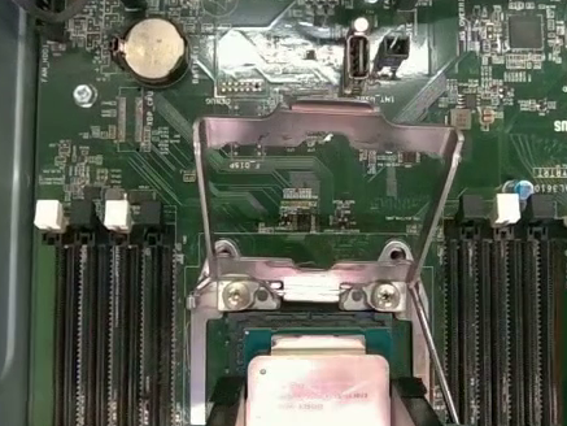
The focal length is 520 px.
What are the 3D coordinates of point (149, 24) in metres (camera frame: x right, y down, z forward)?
(-0.043, -0.061, 0.164)

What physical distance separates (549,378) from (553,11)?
120 mm

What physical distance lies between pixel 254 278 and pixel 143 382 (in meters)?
0.048

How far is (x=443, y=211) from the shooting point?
16.7 cm

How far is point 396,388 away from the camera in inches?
5.82

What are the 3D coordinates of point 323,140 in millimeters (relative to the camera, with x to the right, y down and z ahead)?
(13, -24, 168)

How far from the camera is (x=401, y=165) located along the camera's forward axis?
0.167 meters

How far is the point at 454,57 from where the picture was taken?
0.169 metres

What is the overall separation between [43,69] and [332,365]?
0.439ft

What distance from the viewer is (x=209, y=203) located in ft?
0.548

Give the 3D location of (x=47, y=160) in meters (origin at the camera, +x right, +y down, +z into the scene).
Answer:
(-0.077, -0.017, 0.169)

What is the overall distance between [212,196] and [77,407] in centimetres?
7.9

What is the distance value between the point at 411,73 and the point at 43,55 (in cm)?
12.3

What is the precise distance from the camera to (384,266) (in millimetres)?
165

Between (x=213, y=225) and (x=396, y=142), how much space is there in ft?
0.214

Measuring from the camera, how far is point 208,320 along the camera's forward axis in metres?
0.163

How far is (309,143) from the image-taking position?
16.8 centimetres

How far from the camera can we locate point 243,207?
0.167m
